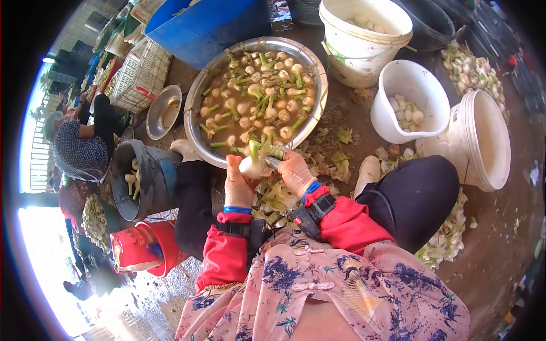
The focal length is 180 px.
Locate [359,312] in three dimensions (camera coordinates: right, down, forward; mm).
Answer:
(76, 147, 135)

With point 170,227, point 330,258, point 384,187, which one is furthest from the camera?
point 170,227

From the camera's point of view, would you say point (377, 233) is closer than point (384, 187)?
Yes

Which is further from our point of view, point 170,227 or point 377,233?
point 170,227

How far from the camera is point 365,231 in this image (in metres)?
0.29

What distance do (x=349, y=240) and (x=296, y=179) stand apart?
16.5 centimetres

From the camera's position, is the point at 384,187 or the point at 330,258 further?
the point at 384,187

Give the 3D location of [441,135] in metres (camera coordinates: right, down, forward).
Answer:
(0.526, -0.139, 0.429)

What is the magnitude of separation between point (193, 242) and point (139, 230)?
1.097ft

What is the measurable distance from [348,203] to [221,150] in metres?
0.50

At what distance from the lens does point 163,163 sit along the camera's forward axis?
567 mm

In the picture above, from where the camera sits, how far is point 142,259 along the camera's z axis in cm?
48.3

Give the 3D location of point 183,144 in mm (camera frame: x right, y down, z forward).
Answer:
(-502, -148, 717)

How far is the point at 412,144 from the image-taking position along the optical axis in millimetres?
647

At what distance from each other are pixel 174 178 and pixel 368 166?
772 millimetres

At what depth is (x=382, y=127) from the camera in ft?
1.83

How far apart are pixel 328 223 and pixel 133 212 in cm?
79.7

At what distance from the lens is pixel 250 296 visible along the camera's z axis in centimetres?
18.9

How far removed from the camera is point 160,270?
0.57 m

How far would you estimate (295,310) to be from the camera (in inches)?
6.10

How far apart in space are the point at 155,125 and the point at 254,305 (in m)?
1.13

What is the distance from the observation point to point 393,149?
0.65 meters

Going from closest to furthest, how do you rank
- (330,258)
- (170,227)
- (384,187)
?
(330,258) → (384,187) → (170,227)
